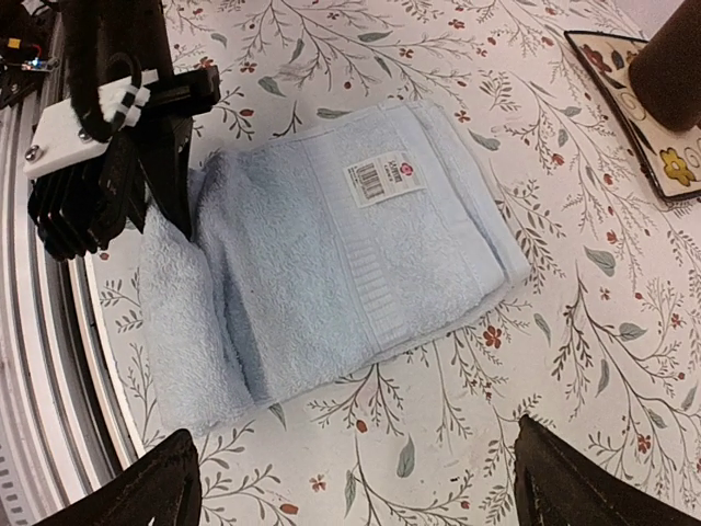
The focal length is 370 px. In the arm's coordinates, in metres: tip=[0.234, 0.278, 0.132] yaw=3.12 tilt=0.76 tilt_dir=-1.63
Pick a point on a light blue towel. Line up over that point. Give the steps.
Light blue towel: at (300, 285)
Where the gripper would land: (348, 413)
Error right in the image ~ -0.028 m
Error up in the image ~ 0.077 m
Image right, in the arm's axes = (cos(yaw), sin(yaw)) = (cos(3.12), sin(3.12)) = (-1.000, 0.022)
Image up, in the arm's axes = (-sin(yaw), cos(yaw)) = (-0.022, -1.000)
Move = error right * image right + error up * image up = -0.028 * (-1.000, 0.022) + 0.077 * (-0.022, -1.000) = (0.026, -0.078) m
Goal = tip + move = (0.234, 0.278) + (0.026, -0.078) = (0.260, 0.200) m
Length of the move = sqrt(0.026**2 + (-0.078)**2) = 0.082 m
Lined up before the move (within 0.02 m)? 0.082 >= 0.02, so no
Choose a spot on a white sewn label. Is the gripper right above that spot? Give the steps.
White sewn label: at (388, 175)
Where the gripper would land: (348, 413)
Error right in the image ~ 0.030 m
Error up in the image ~ 0.156 m
Image right, in the arm's axes = (cos(yaw), sin(yaw)) = (cos(3.12), sin(3.12)) = (-1.000, 0.022)
Image up, in the arm's axes = (-sin(yaw), cos(yaw)) = (-0.022, -1.000)
Move = error right * image right + error up * image up = 0.030 * (-1.000, 0.022) + 0.156 * (-0.022, -1.000) = (-0.033, -0.155) m
Goal = tip + move = (0.234, 0.278) + (-0.033, -0.155) = (0.201, 0.123) m
Length of the move = sqrt((-0.033)**2 + (-0.155)**2) = 0.158 m
Lined up (within 0.02 m)? 0.158 >= 0.02, so no
